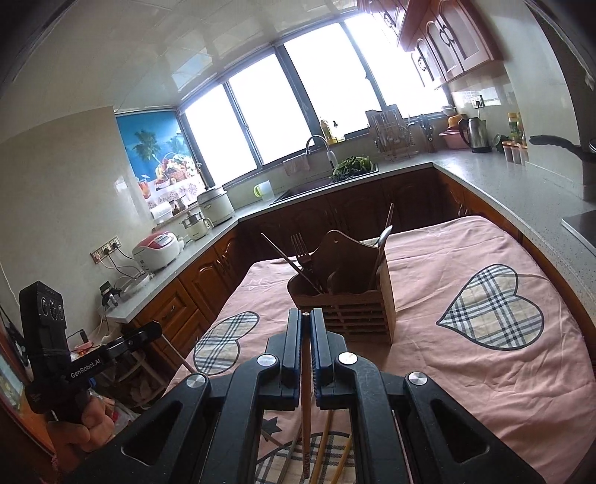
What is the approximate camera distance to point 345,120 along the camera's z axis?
68.80 inches

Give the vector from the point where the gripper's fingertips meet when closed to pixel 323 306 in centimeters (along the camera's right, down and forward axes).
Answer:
(3.1, 4.2, 21.5)

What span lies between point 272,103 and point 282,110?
0.12m

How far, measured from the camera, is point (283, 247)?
1.68m

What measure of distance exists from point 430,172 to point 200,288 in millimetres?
1515

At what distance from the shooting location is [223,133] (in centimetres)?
209.5

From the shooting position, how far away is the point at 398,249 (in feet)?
1.85

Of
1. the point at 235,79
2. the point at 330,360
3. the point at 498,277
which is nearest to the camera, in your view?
the point at 330,360

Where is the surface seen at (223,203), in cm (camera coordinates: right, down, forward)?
(-64.9, -42.7, 177.1)

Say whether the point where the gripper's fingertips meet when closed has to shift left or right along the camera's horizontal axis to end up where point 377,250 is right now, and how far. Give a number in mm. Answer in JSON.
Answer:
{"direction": "right", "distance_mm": 108}

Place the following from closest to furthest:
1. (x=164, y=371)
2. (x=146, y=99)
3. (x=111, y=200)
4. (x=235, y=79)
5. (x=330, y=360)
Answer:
(x=330, y=360) < (x=164, y=371) < (x=111, y=200) < (x=146, y=99) < (x=235, y=79)

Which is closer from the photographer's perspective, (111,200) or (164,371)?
(164,371)

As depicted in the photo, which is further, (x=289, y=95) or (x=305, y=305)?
(x=289, y=95)

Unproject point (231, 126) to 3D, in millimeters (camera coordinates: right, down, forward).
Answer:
(-749, -1352, 2039)

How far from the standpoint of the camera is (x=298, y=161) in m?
1.86

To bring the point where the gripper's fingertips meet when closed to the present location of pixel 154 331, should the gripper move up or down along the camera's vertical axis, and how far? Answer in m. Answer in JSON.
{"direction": "down", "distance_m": 0.039}

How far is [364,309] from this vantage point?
313mm

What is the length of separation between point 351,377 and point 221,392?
0.04m

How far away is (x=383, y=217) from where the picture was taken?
137.0cm

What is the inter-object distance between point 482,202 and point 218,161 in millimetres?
2459

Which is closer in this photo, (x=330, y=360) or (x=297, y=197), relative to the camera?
(x=330, y=360)

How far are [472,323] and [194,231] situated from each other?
171.4 centimetres

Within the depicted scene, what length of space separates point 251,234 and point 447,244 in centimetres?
143.3

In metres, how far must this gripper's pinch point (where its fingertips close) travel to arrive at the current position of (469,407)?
0.25

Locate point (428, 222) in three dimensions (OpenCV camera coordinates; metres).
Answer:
(0.787, -0.205, 1.277)

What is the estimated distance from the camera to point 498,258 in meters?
0.35

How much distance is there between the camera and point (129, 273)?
1.25 meters
